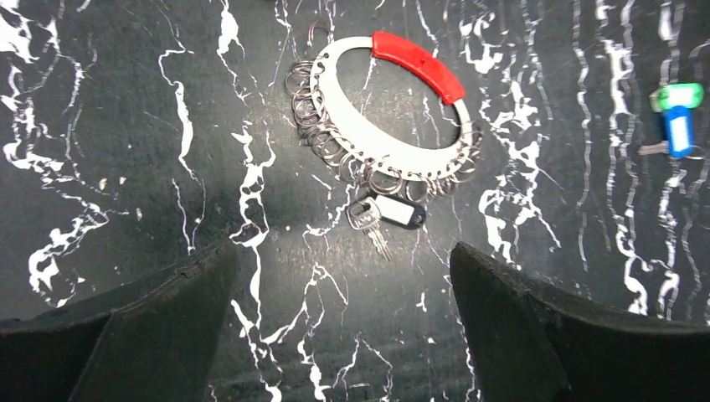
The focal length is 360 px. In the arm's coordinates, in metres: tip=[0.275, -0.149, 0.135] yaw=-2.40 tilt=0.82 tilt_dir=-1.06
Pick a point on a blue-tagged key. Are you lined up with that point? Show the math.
Blue-tagged key: at (679, 125)
Spot straight below the gripper: (306, 216)
Error right in the picture ≈ 0.334 m
Error up in the picture ≈ 0.074 m
Picture right, in the arm's axes = (cos(yaw), sin(yaw)) = (cos(-2.40), sin(-2.40)) = (-0.737, -0.675)
Picture up, in the arm's axes = (-sin(yaw), cos(yaw)) = (0.675, -0.737)
Move = error right × picture right + error up × picture up = 0.334 × (-0.737, -0.675) + 0.074 × (0.675, -0.737) = (-0.196, -0.280) m
Goal = tip + move = (0.275, -0.149) + (-0.196, -0.280) = (0.079, -0.429) m
Distance to move = √((-0.196)² + (-0.280)²) = 0.342 m
Lined up (within 0.02 m)? 0.342 ≥ 0.02, so no
